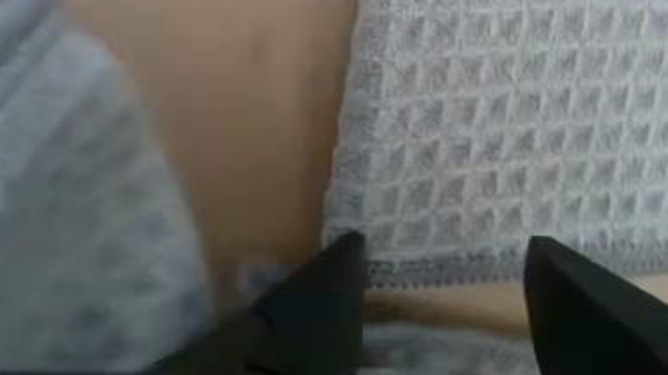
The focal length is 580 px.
Compute the distance between the fingertips and the grey cloth at pixel 11,249. Give it in millimeters. -> 73mm.
